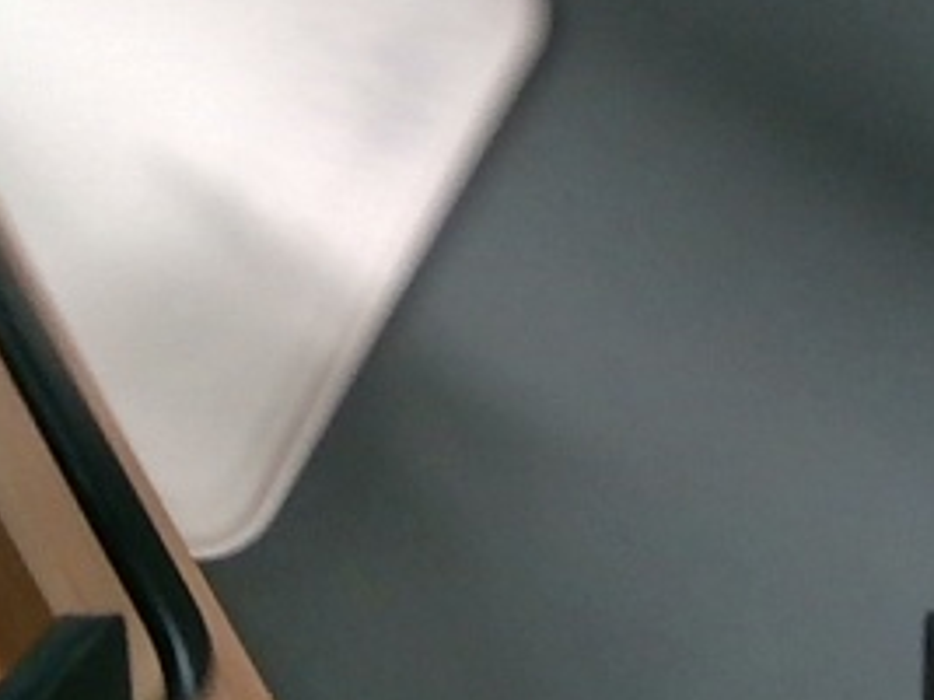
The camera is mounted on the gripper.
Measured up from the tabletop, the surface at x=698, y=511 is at 0.0 cm.
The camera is 52.9 cm above the tabletop.
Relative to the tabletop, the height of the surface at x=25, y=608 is 33.7 cm.
